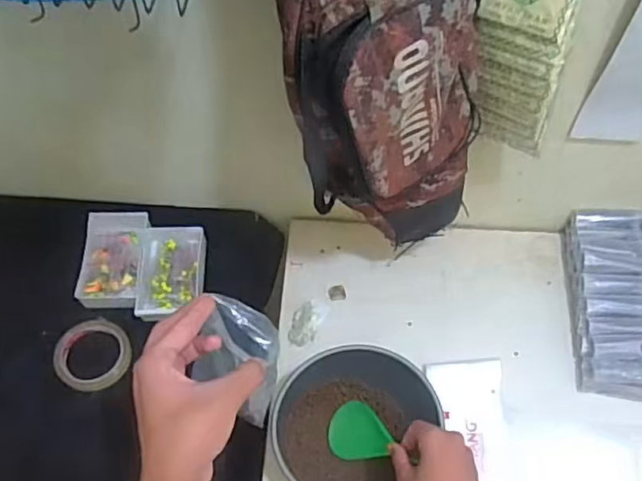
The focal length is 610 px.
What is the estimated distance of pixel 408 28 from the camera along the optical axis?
502 mm

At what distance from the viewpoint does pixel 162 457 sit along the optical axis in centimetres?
40.7

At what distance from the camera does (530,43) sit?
23.20 inches

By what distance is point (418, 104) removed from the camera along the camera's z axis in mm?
575

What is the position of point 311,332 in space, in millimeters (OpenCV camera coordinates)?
(-12, 129, 834)

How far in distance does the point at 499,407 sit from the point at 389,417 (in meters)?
0.151

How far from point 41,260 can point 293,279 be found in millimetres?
352

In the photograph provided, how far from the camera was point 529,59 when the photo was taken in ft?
1.970

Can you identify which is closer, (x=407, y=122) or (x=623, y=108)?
(x=407, y=122)

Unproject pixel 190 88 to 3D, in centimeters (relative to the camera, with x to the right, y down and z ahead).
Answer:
(-15.9, -18.6, 78.3)

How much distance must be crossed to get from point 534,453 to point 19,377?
2.262 ft

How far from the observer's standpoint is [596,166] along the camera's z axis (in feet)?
2.721

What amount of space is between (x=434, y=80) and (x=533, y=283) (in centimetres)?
45.1

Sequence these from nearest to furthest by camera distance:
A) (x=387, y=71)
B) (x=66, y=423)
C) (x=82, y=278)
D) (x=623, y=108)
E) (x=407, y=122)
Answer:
(x=387, y=71), (x=407, y=122), (x=623, y=108), (x=66, y=423), (x=82, y=278)

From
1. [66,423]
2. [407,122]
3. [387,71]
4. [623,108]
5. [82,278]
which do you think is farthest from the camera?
[82,278]

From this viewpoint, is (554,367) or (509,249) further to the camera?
(509,249)

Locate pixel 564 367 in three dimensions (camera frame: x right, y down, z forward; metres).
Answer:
(0.341, 0.178, 0.815)

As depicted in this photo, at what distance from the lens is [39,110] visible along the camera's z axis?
0.800 metres

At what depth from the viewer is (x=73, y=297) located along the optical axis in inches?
33.78

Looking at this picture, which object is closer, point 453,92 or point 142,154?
point 453,92

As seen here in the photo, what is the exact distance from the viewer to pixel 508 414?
2.563 feet

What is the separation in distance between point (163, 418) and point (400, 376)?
43.8 centimetres

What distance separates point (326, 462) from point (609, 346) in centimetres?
41.1
